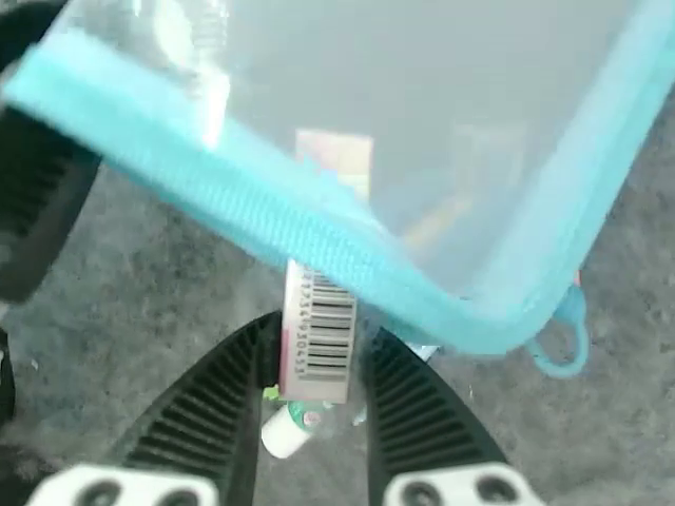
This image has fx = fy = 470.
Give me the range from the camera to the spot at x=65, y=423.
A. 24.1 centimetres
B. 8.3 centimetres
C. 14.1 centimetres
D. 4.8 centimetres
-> A
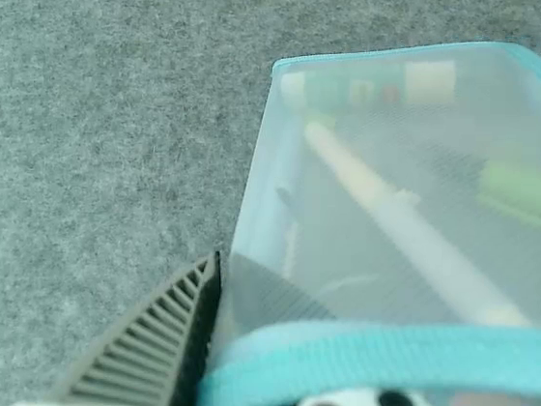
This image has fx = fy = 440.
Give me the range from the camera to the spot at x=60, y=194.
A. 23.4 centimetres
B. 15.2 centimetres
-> A
